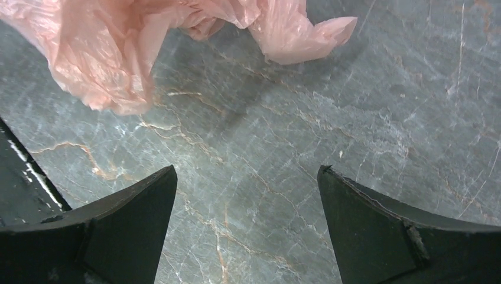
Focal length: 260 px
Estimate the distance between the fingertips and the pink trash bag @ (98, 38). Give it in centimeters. My estimate: 11.7 cm.
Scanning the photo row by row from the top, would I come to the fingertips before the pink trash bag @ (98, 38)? No.
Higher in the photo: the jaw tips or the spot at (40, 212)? In the photo, the jaw tips appear higher than the spot at (40, 212).
